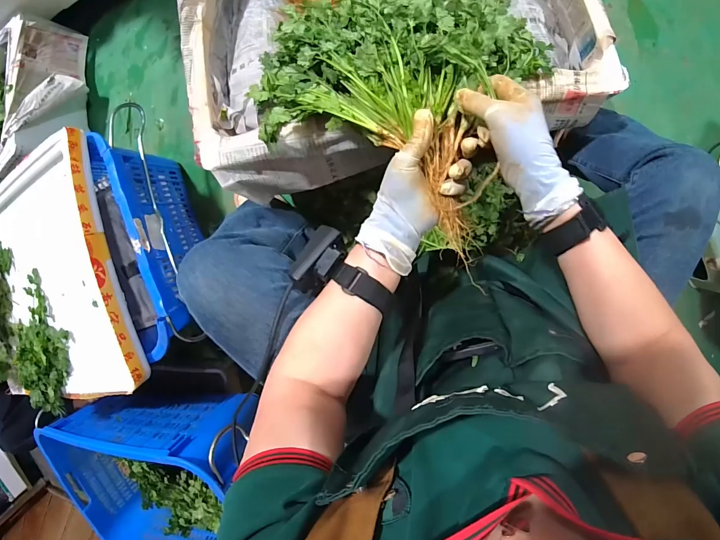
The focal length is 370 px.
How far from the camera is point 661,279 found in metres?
0.312

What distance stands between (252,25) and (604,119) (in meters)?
0.617

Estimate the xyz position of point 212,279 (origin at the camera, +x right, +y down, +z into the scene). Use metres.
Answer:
(-0.147, 0.011, 0.351)

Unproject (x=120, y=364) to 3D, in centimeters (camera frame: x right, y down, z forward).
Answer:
(-40.3, 15.9, 51.4)

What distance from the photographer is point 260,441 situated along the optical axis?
0.851 ft

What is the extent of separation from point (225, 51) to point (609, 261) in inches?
23.87

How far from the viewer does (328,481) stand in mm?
205

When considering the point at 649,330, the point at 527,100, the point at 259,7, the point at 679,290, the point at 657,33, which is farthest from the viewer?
the point at 657,33

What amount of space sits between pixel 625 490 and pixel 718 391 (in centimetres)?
12.9

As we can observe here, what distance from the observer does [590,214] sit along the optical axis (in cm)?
26.8

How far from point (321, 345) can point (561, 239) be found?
235 mm

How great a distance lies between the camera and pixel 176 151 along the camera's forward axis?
2.653ft

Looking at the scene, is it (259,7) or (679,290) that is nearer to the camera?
(679,290)

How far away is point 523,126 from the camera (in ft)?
0.895

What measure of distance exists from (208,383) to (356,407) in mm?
1057

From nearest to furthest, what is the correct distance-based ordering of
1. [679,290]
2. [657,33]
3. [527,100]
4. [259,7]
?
1. [527,100]
2. [679,290]
3. [259,7]
4. [657,33]

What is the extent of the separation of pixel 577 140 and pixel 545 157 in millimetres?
382

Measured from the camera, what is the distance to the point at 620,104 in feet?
1.956

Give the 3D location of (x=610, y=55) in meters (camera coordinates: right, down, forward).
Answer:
(0.331, -0.287, 0.352)

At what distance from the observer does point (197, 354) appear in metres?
0.832

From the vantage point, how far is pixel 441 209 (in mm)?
372

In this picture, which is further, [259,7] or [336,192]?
[336,192]

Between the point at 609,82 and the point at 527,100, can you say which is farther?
the point at 609,82
